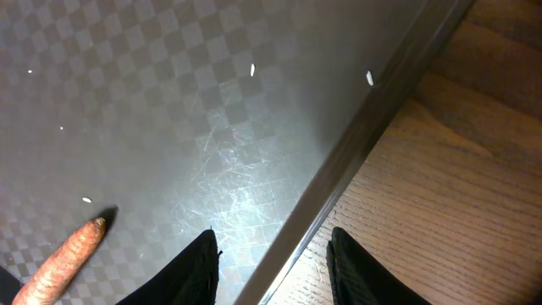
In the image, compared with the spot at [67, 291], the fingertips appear higher.
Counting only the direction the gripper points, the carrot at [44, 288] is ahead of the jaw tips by 7.2 centimeters.
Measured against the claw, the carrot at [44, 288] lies left.
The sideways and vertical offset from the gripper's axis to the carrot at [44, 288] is 17.1 centimeters to the left and 11.0 centimeters down.
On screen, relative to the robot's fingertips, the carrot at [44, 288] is lower.
